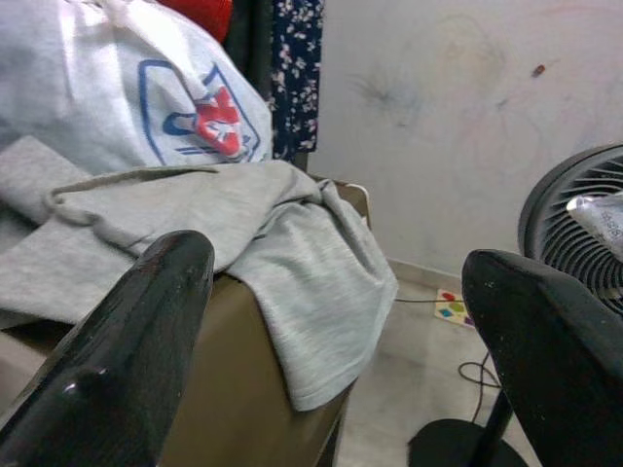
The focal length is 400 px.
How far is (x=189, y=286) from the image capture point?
8.3 cm

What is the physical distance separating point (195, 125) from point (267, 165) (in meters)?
0.07

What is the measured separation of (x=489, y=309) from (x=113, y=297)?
78 millimetres

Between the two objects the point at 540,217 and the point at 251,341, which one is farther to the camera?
the point at 540,217

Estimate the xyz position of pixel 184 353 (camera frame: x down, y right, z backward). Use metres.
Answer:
(0.025, -0.028, -0.085)

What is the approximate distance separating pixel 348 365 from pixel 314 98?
109.0 cm

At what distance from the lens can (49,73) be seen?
0.936 feet

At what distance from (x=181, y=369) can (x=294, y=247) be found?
0.750 ft

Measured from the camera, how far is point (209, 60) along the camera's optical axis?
38.8 cm

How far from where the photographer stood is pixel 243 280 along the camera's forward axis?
27.3 centimetres

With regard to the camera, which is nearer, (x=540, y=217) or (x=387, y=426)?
(x=540, y=217)

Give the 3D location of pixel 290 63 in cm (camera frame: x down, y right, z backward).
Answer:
(-44.0, -6.1, -101.6)

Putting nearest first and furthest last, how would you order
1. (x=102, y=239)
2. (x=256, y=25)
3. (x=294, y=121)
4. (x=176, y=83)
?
(x=102, y=239), (x=176, y=83), (x=256, y=25), (x=294, y=121)

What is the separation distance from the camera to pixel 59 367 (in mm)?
56

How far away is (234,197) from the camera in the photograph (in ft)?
0.97

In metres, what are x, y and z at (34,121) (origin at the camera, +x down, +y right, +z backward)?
(-0.082, -0.199, -0.282)

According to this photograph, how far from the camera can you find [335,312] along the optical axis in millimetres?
313

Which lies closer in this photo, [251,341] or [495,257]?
[495,257]

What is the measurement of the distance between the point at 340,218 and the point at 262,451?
19.8 centimetres

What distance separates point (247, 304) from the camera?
0.27 m

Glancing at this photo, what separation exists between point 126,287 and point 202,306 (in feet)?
0.09

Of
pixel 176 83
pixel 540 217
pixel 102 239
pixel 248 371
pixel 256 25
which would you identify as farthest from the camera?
pixel 256 25

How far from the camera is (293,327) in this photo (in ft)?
0.94
